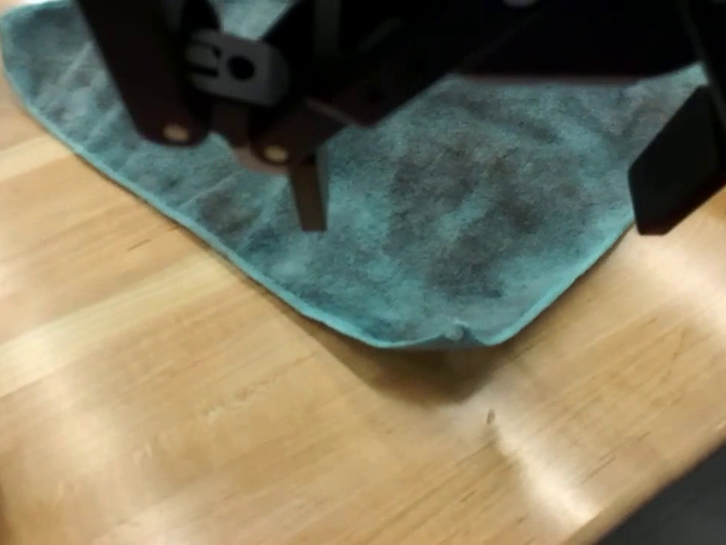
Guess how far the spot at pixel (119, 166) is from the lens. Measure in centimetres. The spot at pixel (119, 166) sits about 26.3 cm away.
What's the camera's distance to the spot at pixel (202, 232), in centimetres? Depth: 24.2 cm.
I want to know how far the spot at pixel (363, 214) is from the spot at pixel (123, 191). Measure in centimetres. It's about 11.4 cm.
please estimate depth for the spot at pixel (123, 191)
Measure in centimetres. About 26.0 cm.
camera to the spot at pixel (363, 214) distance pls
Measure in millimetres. Maybe 245 mm.
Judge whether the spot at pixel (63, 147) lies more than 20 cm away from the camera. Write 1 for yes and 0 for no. 1
